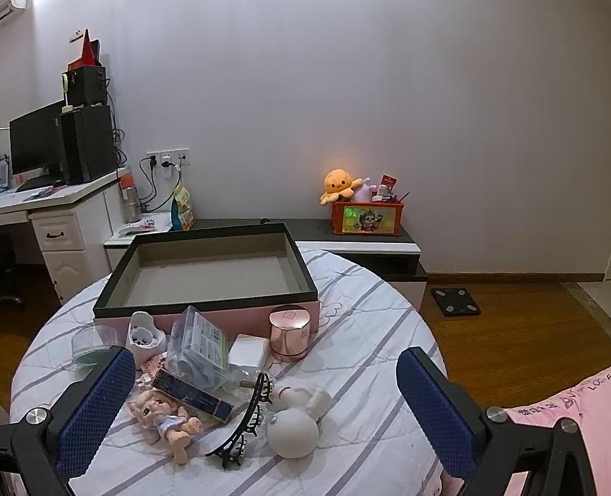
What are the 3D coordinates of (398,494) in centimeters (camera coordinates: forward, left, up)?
(18.9, -8.5, -19.9)

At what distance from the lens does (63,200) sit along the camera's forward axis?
1.00 m

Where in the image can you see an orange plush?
[338, 183]

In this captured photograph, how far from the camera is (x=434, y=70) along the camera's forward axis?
4.385 ft

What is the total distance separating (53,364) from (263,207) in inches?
54.87

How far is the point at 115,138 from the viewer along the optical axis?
4.620ft

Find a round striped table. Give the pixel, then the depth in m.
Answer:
[220,486], 0.193 m

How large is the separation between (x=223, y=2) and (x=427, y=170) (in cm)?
136.9

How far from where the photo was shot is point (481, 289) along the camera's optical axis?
1.80 meters

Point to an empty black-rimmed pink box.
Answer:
(109, 306)

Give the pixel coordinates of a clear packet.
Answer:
(196, 352)

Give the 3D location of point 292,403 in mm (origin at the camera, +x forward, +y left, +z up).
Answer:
(242, 8, -132)

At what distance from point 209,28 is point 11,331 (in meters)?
2.01

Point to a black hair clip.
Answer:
[242,425]

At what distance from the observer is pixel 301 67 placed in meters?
1.33

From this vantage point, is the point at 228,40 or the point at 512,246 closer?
the point at 228,40

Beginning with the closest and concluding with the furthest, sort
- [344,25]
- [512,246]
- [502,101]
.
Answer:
1. [344,25]
2. [502,101]
3. [512,246]

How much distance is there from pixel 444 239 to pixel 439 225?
98 mm

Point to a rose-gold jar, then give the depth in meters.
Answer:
[289, 332], 0.325 meters

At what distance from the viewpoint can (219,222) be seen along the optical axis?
1574 millimetres

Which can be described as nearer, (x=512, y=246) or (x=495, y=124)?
(x=495, y=124)

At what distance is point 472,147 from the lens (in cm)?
150.3

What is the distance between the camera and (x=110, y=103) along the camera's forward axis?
4.265 ft
